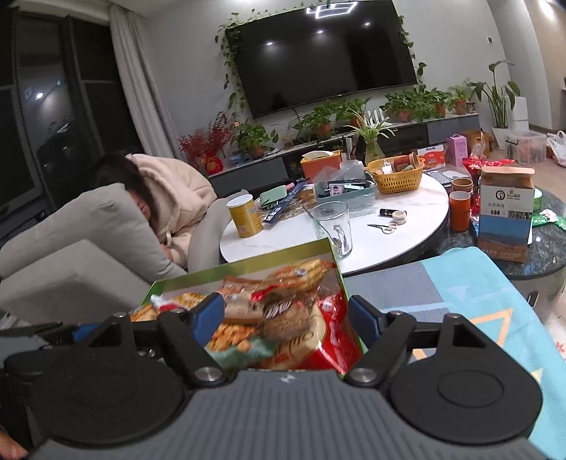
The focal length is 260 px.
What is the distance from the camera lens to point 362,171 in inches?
32.21

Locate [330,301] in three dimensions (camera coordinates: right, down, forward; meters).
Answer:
(0.043, 0.064, 0.248)

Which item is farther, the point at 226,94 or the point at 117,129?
the point at 226,94

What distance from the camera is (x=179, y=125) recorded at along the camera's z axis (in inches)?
85.19

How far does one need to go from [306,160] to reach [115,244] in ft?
2.84

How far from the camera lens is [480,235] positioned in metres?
0.50

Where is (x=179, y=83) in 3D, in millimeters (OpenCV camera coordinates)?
(-979, -1401, 1989)

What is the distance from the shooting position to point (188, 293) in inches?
13.35

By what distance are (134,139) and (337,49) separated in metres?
1.92

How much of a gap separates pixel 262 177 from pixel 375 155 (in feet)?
4.49

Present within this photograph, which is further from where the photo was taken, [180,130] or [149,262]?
[180,130]

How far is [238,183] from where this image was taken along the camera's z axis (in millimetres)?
2248

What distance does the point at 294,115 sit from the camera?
216.8cm

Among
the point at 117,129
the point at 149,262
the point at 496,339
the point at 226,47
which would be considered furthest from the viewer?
the point at 226,47

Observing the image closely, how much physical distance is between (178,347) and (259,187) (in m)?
2.25

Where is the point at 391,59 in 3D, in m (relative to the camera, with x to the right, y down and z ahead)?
(0.959, -1.594, 1.860)

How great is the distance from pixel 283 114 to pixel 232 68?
63.3 centimetres

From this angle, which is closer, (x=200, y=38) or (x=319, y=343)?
(x=319, y=343)

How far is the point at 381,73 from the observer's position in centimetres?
193.3

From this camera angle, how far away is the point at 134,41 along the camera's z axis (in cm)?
159.1

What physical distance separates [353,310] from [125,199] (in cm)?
46.9

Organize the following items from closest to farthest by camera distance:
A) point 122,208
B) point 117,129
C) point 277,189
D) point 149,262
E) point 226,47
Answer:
point 122,208 < point 149,262 < point 277,189 < point 117,129 < point 226,47

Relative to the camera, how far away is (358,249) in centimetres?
57.9
